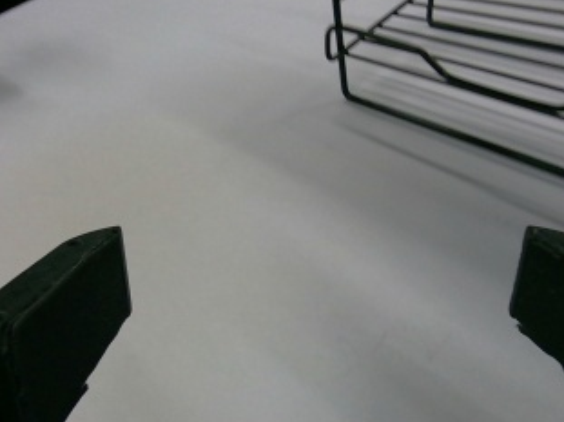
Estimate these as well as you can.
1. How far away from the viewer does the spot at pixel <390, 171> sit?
about 0.215 metres
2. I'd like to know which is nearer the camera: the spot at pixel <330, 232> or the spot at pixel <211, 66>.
the spot at pixel <330, 232>
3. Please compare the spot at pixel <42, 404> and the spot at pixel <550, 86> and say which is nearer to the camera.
the spot at pixel <42, 404>
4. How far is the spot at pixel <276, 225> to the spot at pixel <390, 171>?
about 0.069 metres
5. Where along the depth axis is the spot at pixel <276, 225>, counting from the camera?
about 0.205 metres
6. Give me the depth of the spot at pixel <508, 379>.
about 0.141 metres
